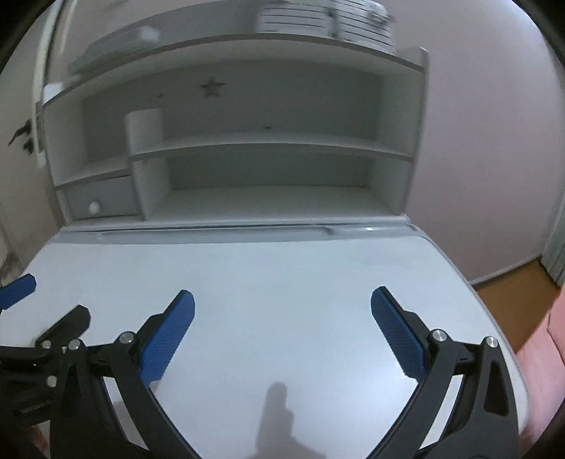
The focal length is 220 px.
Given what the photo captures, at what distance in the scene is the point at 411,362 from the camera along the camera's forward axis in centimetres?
6.2

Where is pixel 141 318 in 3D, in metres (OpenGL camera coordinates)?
(-0.204, -0.124, -0.247)

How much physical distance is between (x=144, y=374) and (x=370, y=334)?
0.833ft

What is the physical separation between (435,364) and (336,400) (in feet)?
0.58

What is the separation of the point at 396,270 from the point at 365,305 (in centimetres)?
10.4

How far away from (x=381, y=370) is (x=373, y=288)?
136mm

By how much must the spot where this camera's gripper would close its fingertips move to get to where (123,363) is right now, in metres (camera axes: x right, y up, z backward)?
(-0.054, -0.007, 0.082)

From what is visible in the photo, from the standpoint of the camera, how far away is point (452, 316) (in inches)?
9.28

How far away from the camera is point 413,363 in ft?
0.20

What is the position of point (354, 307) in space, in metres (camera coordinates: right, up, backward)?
(0.099, -0.102, -0.275)

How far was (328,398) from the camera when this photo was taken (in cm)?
17.1

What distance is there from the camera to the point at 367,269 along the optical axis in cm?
34.0

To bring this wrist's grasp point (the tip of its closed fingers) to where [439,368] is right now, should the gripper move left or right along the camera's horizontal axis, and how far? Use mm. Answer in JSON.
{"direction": "right", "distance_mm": 49}

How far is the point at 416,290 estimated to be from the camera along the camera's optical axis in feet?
0.95

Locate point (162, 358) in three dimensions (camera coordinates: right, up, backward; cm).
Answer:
(-4.8, -5.0, -6.6)

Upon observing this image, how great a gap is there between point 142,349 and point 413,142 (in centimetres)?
46.8

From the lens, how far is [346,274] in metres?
0.33

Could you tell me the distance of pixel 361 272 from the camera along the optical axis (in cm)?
33.4

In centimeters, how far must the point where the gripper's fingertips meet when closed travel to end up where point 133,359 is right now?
9.3

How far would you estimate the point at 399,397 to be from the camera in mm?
157

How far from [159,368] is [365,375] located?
0.22 meters
